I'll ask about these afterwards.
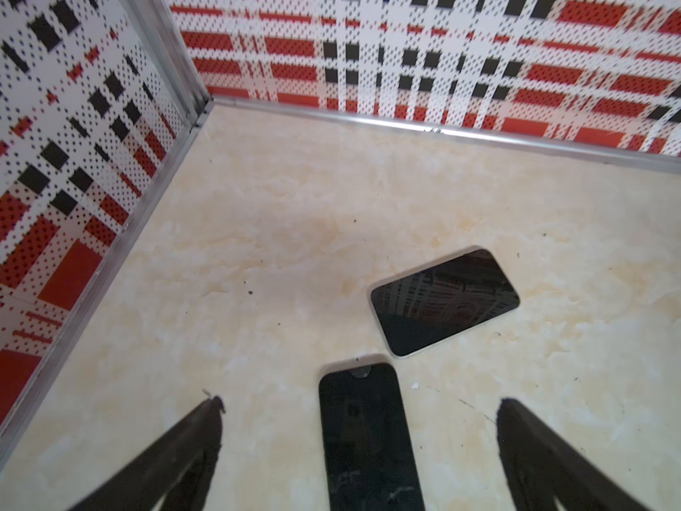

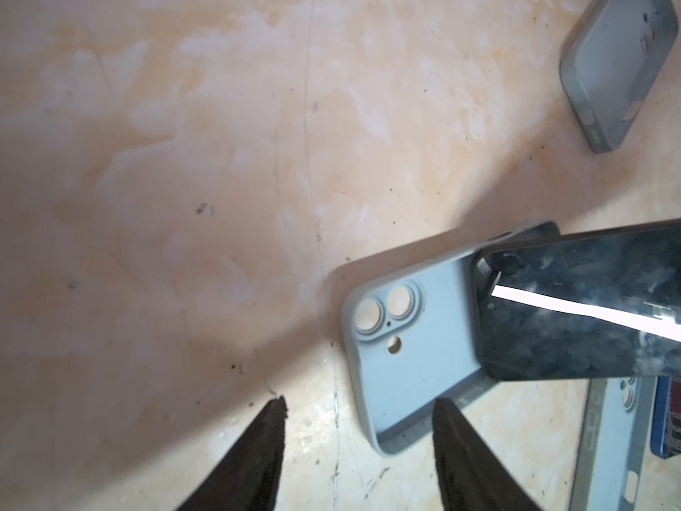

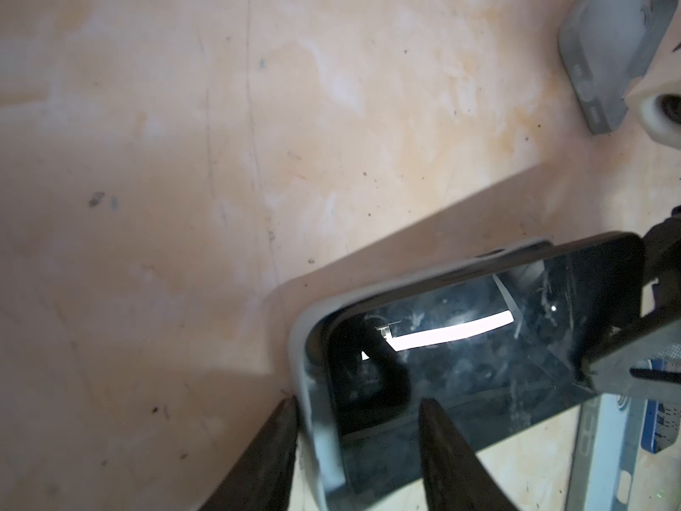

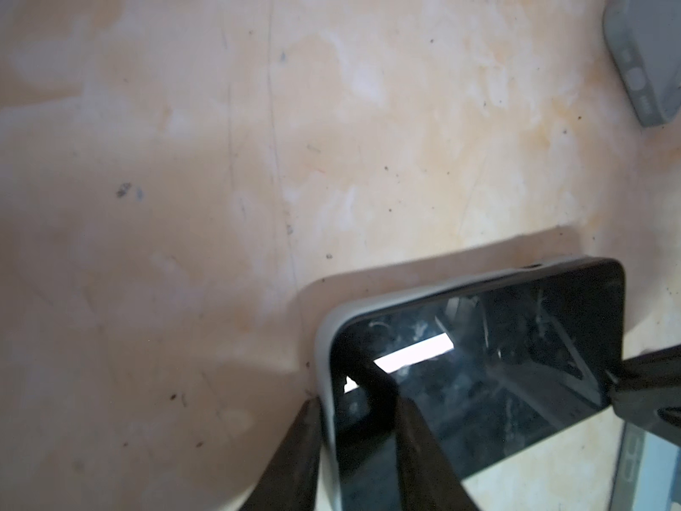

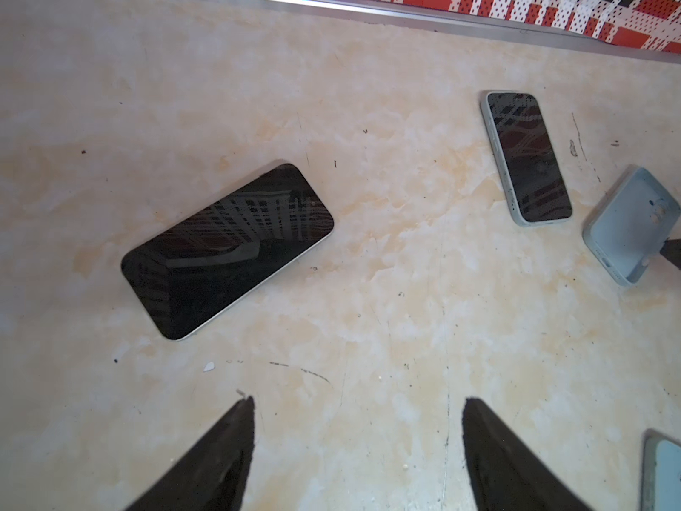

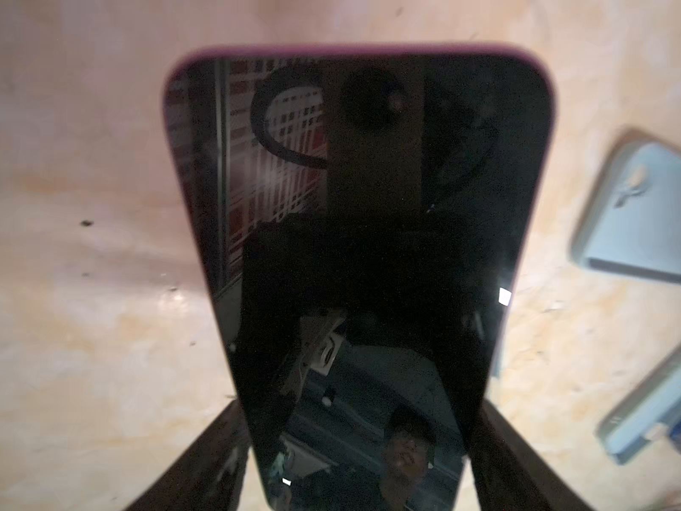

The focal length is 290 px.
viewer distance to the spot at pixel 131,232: 11.4 centimeters
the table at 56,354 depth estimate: 12.2 centimeters
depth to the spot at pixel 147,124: 10.4 centimeters
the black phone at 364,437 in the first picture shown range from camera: 24.3 centimeters
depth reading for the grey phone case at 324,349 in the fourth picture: 8.8 centimeters
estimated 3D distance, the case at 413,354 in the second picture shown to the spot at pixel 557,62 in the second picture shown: 19.8 centimeters
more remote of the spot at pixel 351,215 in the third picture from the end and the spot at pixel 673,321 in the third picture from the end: The spot at pixel 673,321 in the third picture from the end
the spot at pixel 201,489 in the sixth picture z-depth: 7.0 centimeters
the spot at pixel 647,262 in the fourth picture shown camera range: 16.8 centimeters
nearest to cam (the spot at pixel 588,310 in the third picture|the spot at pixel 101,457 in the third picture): The spot at pixel 101,457 in the third picture
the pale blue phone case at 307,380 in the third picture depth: 8.9 centimeters
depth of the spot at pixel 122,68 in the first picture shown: 36.9 centimeters
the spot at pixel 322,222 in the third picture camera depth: 10.1 centimeters
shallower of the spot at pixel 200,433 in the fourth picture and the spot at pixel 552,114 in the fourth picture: The spot at pixel 200,433 in the fourth picture
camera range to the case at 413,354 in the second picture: 13.9 centimeters
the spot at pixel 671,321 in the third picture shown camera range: 10.3 centimeters
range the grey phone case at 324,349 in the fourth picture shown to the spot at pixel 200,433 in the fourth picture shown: 4.2 centimeters
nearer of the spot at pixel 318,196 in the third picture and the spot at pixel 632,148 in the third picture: The spot at pixel 318,196 in the third picture
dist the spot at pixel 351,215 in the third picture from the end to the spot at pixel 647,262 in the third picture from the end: 20.3 centimeters
